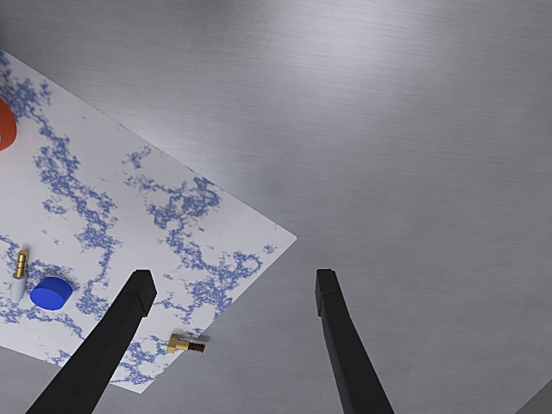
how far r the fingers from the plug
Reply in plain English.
About 24.3 cm from the plug.
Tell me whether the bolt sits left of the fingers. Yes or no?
Yes
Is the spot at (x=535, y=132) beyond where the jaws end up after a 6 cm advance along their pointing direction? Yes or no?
Yes
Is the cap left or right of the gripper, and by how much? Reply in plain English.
About 18.0 cm to the left, I think.
